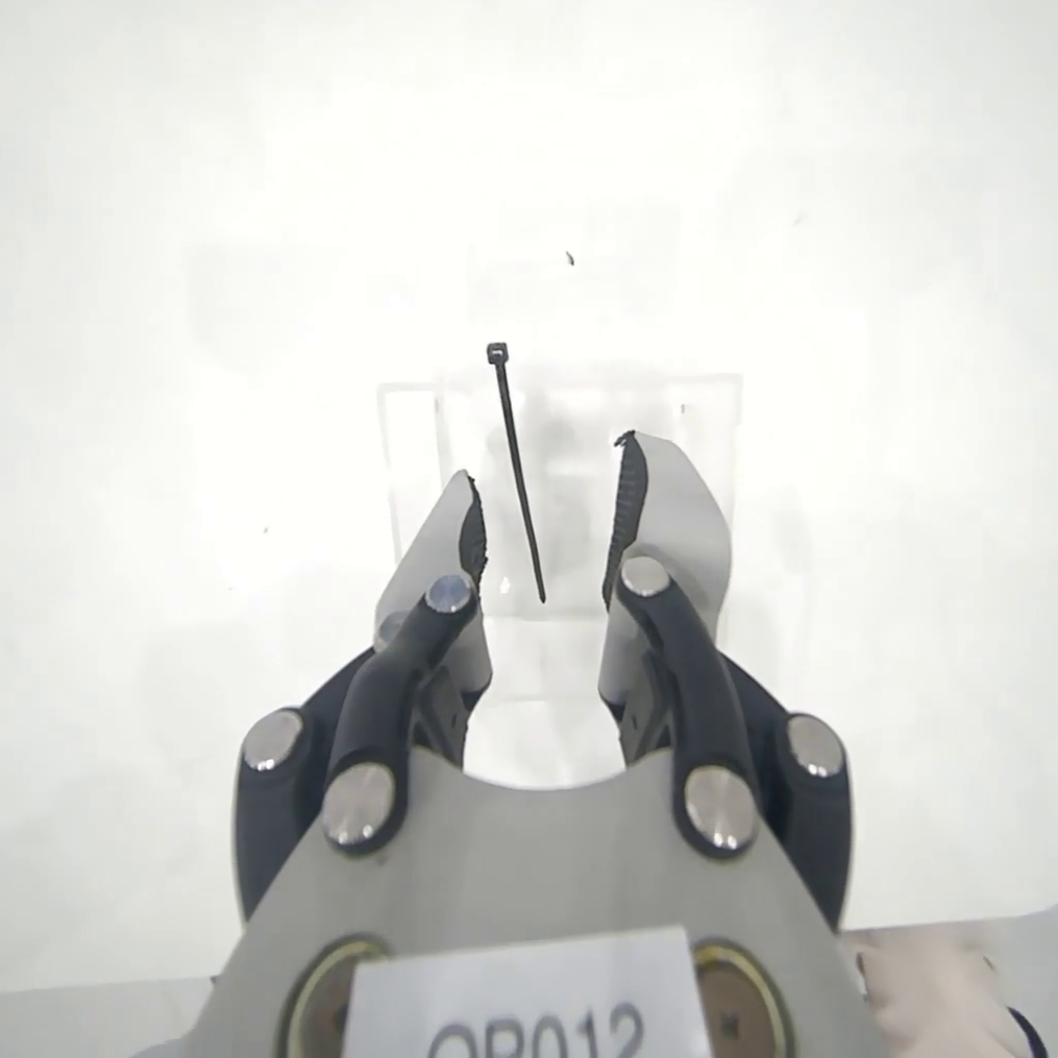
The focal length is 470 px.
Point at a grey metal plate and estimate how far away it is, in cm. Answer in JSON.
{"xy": [548, 894], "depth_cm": 5.1}
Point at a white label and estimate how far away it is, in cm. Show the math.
Position in the image: (517, 990)
Edges: (350, 992), (697, 992)
Apparent size = 697 - 350 = 347 px
True size ≈ 3.3 cm
Depth = focal length * true size / apparent size = 470 * 3.3 / 347 = 4.5 cm
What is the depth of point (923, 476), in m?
0.16
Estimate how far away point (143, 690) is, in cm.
18.5
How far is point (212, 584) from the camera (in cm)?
17.5
